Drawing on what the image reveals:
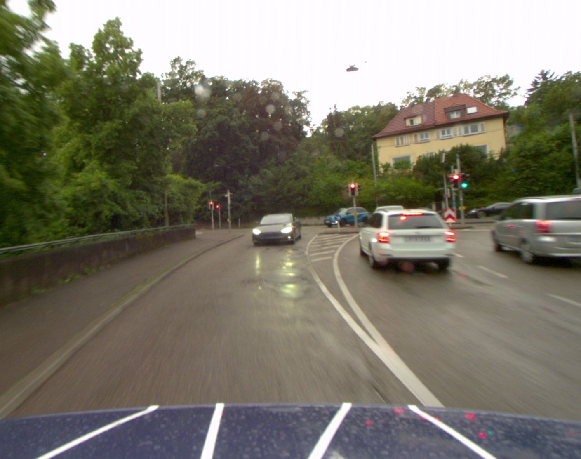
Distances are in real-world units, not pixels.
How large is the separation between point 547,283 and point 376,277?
3575 millimetres

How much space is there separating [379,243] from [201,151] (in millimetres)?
41209

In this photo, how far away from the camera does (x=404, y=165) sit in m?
52.0

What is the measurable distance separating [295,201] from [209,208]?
37.4 feet

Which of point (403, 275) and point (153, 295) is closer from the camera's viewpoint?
point (153, 295)

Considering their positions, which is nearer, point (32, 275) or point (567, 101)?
point (32, 275)

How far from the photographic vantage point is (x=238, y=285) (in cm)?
873

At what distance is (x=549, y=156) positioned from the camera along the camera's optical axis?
1702 inches

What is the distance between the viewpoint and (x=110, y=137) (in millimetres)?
13798

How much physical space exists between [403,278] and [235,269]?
473cm

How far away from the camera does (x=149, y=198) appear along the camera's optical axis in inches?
686

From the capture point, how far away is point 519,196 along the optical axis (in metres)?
42.7

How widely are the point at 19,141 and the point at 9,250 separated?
2583 mm

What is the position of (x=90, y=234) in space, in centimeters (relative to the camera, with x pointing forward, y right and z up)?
(1259, -732, -19)

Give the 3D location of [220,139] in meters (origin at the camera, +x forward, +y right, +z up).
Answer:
(51.46, -10.19, 12.63)

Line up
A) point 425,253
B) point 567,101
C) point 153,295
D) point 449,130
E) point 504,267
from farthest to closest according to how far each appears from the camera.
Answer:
1. point 449,130
2. point 567,101
3. point 504,267
4. point 425,253
5. point 153,295

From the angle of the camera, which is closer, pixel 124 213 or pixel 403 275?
pixel 403 275

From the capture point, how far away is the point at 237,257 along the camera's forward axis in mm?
14126

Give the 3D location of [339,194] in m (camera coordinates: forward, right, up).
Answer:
(47.08, 5.29, 4.34)

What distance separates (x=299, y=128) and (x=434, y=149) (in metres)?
31.6

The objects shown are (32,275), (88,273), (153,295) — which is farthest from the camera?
(88,273)

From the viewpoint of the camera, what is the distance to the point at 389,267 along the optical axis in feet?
28.3

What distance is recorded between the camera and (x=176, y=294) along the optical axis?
7.75 m
